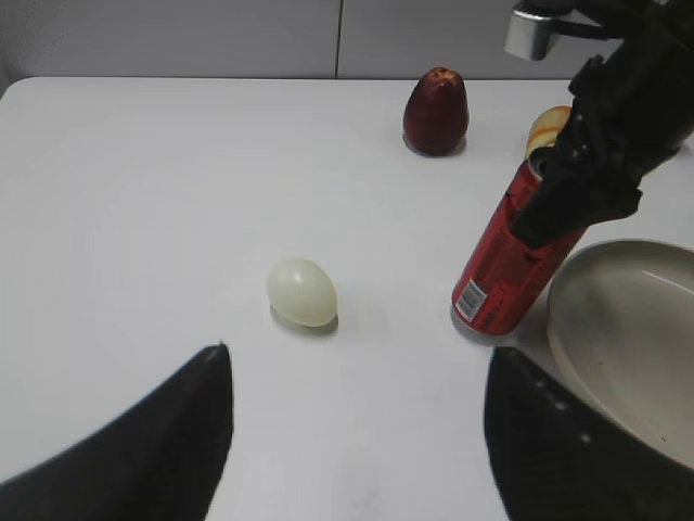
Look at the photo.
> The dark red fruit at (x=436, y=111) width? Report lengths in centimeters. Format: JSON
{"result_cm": 6.4}
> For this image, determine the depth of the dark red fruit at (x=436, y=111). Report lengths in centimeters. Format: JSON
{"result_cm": 51.6}
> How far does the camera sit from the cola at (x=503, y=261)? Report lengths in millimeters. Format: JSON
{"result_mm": 338}
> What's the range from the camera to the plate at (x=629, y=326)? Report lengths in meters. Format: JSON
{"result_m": 0.400}
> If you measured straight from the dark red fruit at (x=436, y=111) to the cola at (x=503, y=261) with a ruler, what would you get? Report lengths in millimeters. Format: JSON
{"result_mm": 225}
